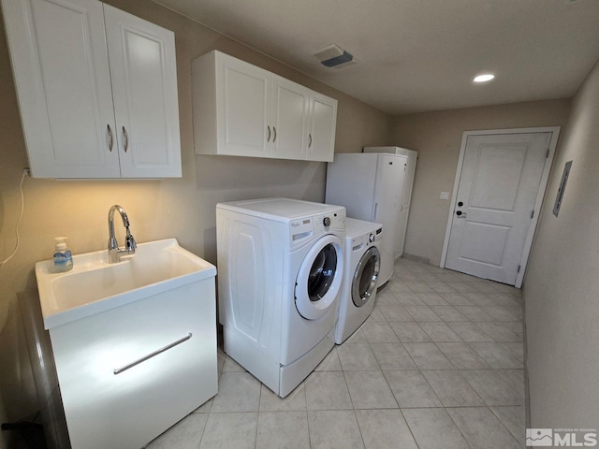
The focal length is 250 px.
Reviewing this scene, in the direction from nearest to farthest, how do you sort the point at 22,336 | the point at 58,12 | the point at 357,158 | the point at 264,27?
1. the point at 58,12
2. the point at 22,336
3. the point at 264,27
4. the point at 357,158

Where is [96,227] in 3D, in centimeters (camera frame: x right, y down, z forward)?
(-118, 2, 144)

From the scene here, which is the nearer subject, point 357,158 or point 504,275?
point 357,158

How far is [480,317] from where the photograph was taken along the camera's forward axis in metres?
2.60

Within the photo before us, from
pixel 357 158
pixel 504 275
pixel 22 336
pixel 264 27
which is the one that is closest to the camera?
pixel 22 336

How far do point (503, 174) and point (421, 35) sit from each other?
253cm

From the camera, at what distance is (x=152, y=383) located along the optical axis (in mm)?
1257

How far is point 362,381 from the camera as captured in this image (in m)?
1.78

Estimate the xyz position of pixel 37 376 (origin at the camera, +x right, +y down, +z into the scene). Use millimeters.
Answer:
(-1433, 833, 1358)

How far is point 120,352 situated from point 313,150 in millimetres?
1944

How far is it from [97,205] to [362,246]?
1.83 meters

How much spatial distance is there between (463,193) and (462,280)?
1.24 m

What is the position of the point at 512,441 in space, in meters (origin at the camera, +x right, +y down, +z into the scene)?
(1.21, 1.23, 1.41)

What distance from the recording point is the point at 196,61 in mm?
1624

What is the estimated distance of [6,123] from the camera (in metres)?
1.14

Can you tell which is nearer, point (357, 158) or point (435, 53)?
point (435, 53)

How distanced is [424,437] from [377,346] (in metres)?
0.74

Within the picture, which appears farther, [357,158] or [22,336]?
[357,158]

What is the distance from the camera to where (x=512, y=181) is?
3205mm

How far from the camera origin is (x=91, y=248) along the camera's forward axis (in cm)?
144

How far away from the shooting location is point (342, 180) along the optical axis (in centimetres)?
288

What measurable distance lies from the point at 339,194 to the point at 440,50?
153 centimetres

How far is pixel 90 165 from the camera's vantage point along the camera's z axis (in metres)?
1.16
